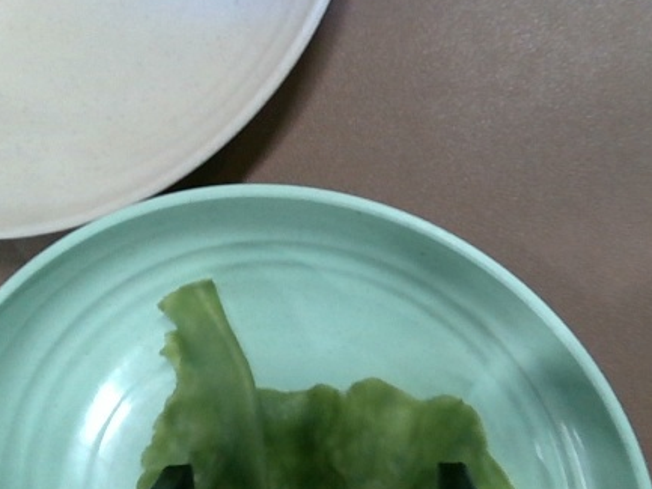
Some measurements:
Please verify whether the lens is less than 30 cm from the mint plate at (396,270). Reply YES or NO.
YES
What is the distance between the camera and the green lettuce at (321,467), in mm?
161 mm
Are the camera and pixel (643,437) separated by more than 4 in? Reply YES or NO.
YES
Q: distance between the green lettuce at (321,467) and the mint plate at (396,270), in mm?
59 mm
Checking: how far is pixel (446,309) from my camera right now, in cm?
16.0 cm
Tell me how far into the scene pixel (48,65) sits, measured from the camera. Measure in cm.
17.7 cm
